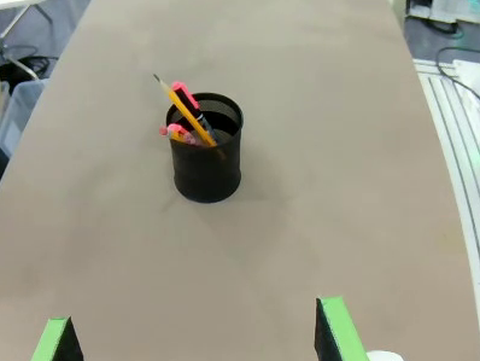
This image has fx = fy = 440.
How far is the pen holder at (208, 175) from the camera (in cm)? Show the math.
Physical size ≈ 7.2 cm
Opposite edges: (171, 146), (239, 149)
Size in pixels = √((239 - 171)² + (149 - 146)²) = 68 px
Depth = focal length × physical size / size in pixels = 440 × 7.2 / 68 = 46.6 cm
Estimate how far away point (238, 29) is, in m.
0.719
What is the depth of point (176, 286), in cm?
46.0
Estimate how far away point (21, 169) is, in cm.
57.2
